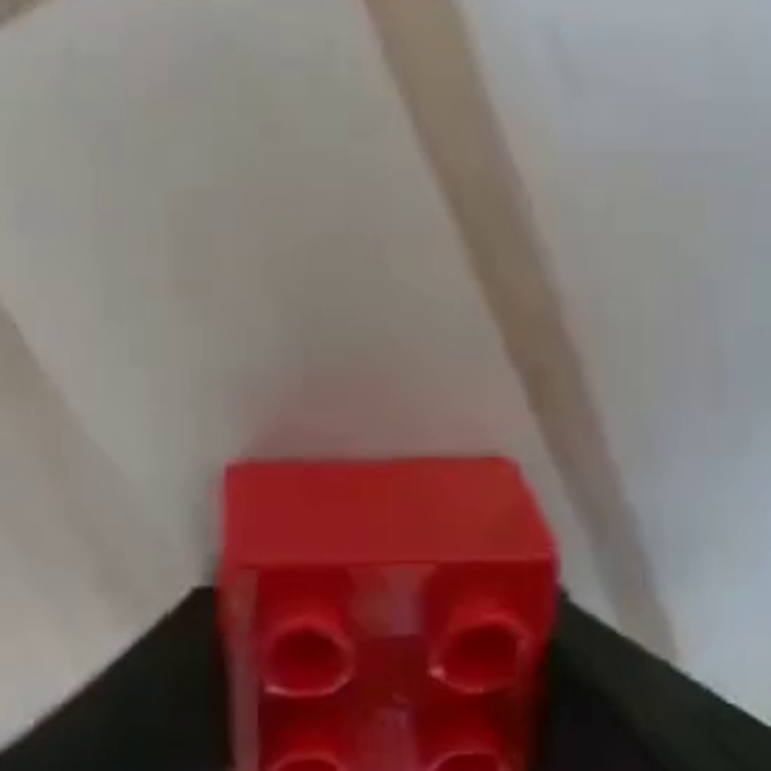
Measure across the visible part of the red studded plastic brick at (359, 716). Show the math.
True size ≈ 2.9 cm
Edge pixels: (234, 716), (528, 716)
Apparent size = 528 - 234 = 294 px
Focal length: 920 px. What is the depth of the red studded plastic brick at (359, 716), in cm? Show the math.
Distance = focal length * true size / apparent size = 920 * 2.9 / 294 = 9.1 cm
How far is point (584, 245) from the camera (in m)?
0.084
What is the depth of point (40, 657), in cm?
11.1
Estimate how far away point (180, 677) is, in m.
0.080
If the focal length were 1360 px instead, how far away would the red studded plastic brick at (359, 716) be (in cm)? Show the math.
Distance = focal length * true size / apparent size = 1360 * 2.9 / 294 = 13.4 cm
